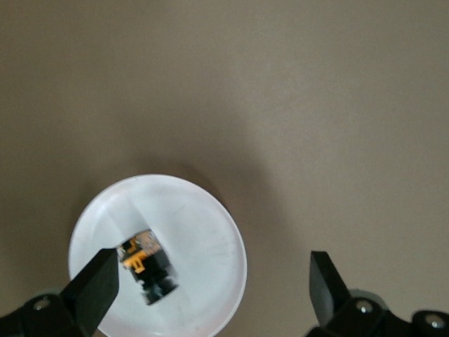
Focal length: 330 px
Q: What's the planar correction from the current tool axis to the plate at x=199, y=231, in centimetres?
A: Aligning the claw with the plate at x=199, y=231 in the gripper frame takes 3.0cm to the left and 5.9cm down.
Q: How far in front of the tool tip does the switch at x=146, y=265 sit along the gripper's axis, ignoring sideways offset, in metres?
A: Roughly 0.144m ahead of the tips.
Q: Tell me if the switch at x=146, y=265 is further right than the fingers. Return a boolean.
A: false
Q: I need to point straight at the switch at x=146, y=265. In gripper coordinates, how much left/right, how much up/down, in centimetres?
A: The gripper should go 7.7cm to the left and 7.9cm down.
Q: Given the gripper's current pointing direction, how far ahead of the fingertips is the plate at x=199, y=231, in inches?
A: 7.0in or so.
